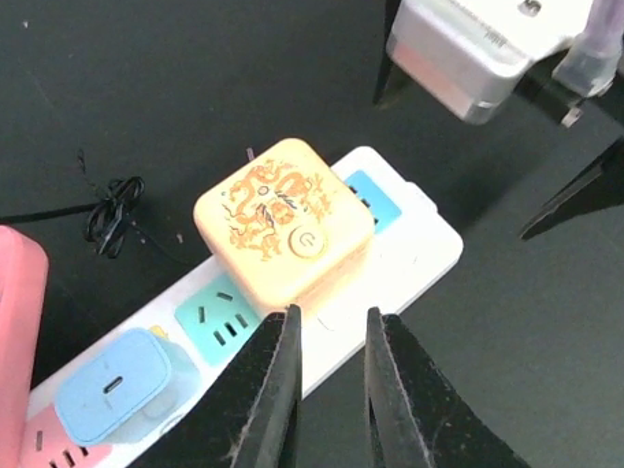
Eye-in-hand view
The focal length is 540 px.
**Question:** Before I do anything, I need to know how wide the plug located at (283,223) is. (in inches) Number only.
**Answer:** 2

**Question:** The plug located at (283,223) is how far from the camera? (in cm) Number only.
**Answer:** 21

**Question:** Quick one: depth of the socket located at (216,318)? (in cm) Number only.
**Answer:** 25

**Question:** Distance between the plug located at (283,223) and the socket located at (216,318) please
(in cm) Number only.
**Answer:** 7

